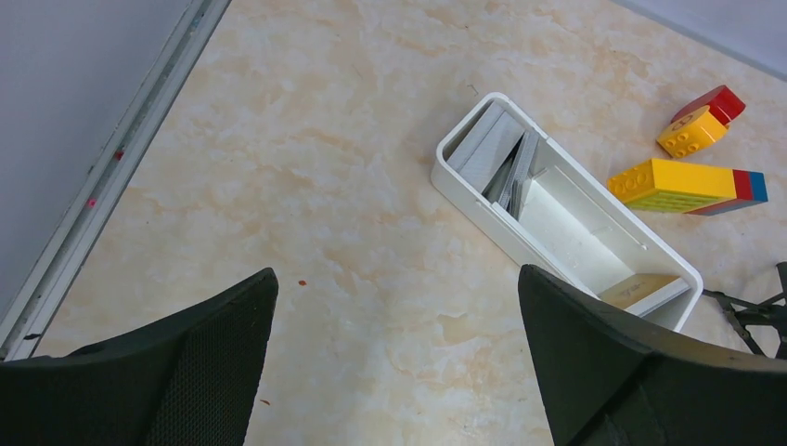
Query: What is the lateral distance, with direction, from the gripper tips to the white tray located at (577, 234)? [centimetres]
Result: right by 18.7 centimeters
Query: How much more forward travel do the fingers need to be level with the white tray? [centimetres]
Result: 18.2 centimeters
